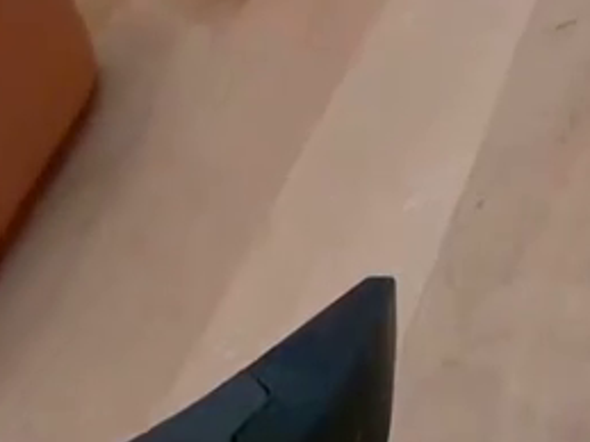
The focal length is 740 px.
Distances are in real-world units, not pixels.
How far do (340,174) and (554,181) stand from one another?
55 millimetres

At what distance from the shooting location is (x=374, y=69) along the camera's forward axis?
8.29 inches

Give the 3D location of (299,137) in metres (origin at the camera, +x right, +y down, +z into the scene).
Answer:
(0.002, -0.023, 0.205)

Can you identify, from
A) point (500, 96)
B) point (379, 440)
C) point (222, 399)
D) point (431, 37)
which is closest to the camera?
point (222, 399)

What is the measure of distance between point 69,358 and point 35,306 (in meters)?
0.020

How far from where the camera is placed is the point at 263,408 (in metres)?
0.070

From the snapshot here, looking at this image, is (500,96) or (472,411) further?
(500,96)

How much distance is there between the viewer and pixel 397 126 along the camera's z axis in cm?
19.6

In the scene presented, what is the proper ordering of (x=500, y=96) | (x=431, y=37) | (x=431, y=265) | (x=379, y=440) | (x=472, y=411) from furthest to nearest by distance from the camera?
(x=431, y=37), (x=500, y=96), (x=431, y=265), (x=472, y=411), (x=379, y=440)

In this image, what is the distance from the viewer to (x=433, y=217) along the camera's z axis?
177mm

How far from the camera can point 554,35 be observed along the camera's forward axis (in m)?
0.197

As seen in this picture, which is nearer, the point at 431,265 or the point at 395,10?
the point at 431,265

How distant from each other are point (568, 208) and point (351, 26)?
9.4 cm

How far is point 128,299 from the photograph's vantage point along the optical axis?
0.191 m

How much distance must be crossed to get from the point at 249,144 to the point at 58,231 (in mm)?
55

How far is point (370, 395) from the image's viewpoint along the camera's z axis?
0.286ft

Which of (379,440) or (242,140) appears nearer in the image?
(379,440)

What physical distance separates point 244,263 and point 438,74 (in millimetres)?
75

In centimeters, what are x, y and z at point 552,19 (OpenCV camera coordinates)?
(7.4, -5.8, 20.1)

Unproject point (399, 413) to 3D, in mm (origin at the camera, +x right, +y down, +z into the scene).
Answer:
(22, 40, 152)

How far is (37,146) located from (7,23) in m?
0.034

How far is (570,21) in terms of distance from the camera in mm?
199

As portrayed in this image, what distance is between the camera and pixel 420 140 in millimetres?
191
